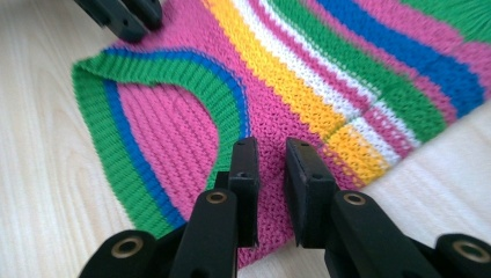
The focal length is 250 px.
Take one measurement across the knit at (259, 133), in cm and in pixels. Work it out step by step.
True span: about 17.4 cm
Edge pixels: (90, 133), (440, 133)
Span in pixels = 440 - 90 = 350 px
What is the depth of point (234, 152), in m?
0.088
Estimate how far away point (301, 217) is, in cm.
7.5
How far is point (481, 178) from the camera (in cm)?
10.6
